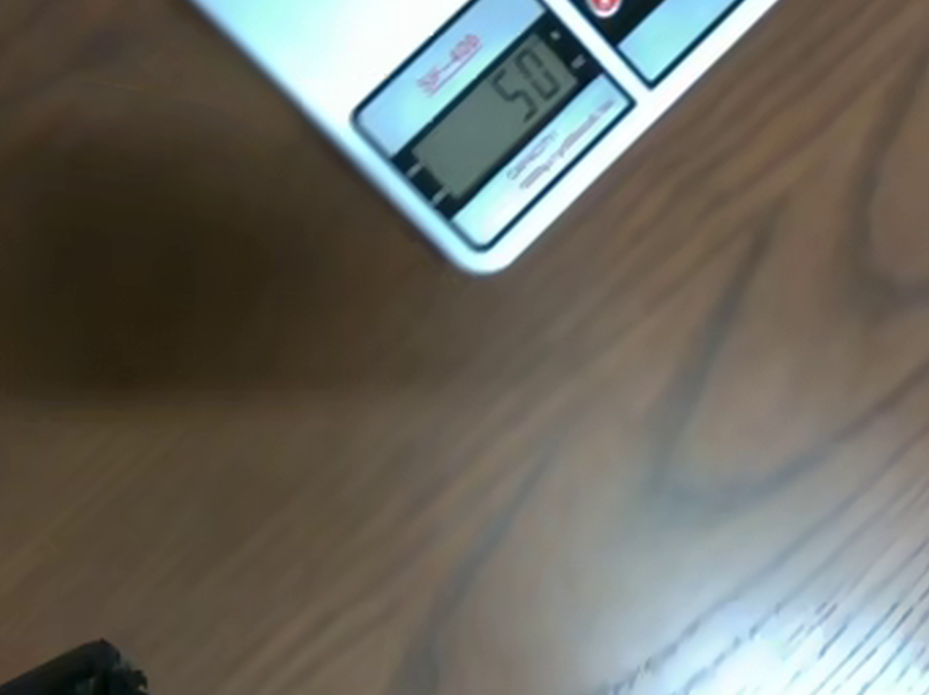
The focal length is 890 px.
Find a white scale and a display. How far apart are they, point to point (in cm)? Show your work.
White scale: at (483, 36), depth ≈ 26.1 cm
Display: at (513, 99), depth ≈ 26.4 cm
Offset in the image plane ≈ 2.0 cm
Depth offset = 26.4 - 26.1 = 0.3 cm
Distance = √(offset in the image plane² + depth offset²) = √(2.0² + 0.3²) = 2.0 cm
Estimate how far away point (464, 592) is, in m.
0.28
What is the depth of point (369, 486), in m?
0.27
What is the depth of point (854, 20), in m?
0.29
